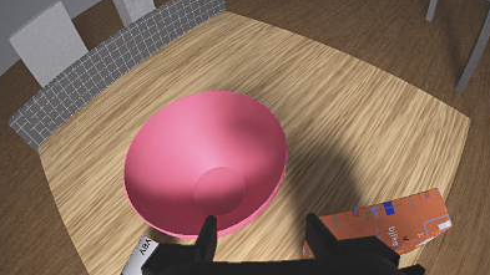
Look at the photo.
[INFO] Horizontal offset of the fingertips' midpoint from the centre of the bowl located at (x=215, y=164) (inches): 7.3
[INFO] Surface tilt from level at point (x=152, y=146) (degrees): 69
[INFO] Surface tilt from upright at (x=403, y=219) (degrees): 90
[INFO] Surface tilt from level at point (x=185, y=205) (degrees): 46
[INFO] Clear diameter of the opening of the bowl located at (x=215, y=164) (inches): 9.7
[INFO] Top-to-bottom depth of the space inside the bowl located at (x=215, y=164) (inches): 5.1
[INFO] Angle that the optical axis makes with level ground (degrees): 52
